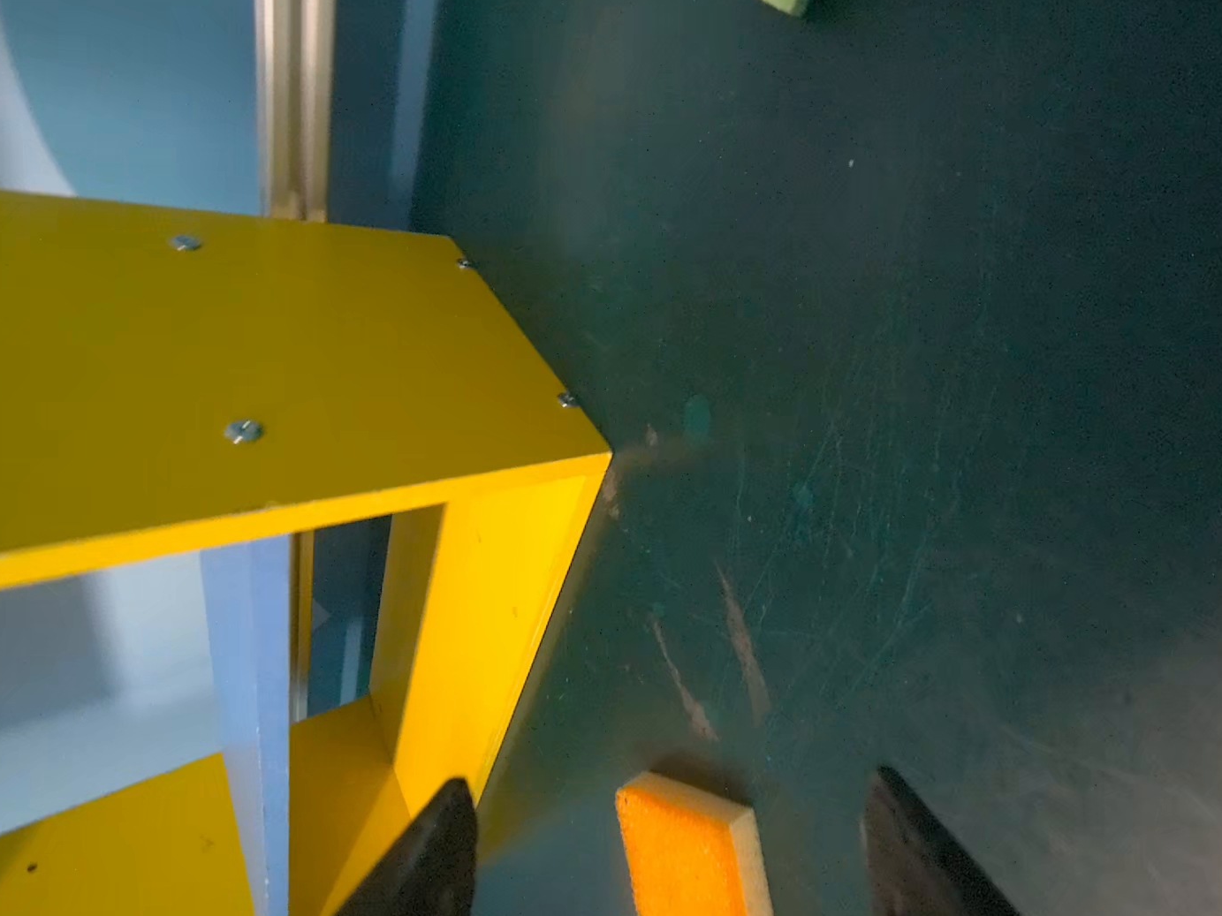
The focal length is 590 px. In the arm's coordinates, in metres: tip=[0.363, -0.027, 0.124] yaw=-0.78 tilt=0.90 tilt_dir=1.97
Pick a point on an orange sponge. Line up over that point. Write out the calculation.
Orange sponge: at (690, 836)
Spot straight below the gripper: (959, 608)
Gap right in the picture ≈ -0.088 m
Gap up in the picture ≈ -0.113 m
Picture right, in the arm's axes = (cos(yaw), sin(yaw)) = (cos(-0.78), sin(-0.78)) = (0.711, -0.703)
Picture up, in the arm's axes = (-sin(yaw), cos(yaw)) = (0.703, 0.711)
Move = gap right × picture right + gap up × picture up = -0.088 × (0.711, -0.703) + (-0.113) × (0.703, 0.711) = (-0.142, -0.018) m
Goal = tip + move = (0.363, -0.027) + (-0.142, -0.018) = (0.221, -0.045) m
Length of the move = √((-0.142)² + (-0.018)²) = 0.143 m
Lined up to begin with (within 0.02 m)? 0.143 ≥ 0.02, so no
